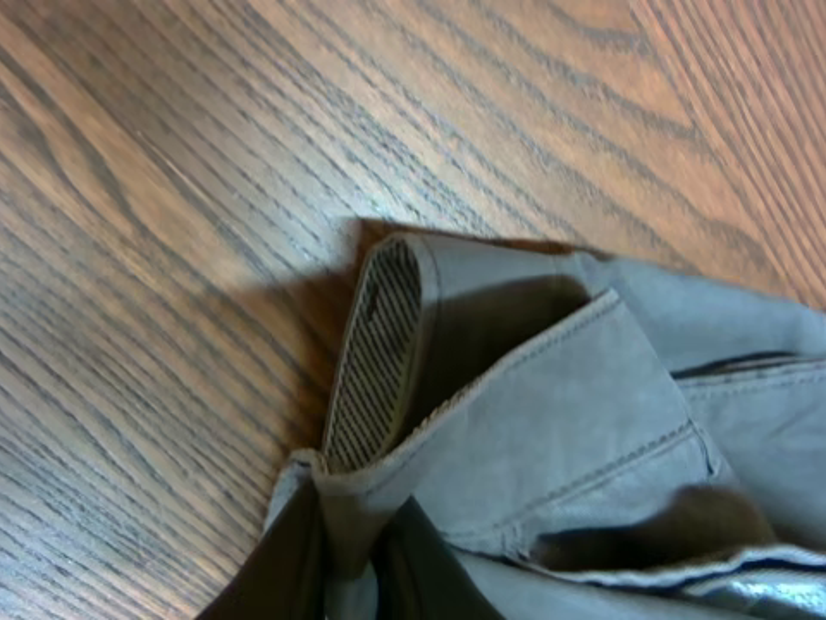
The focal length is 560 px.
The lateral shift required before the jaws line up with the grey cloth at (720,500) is 0.129 meters right.
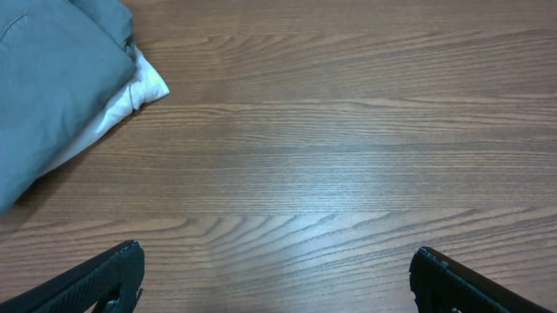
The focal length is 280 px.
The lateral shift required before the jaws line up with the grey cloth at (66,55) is 0.251 meters left.
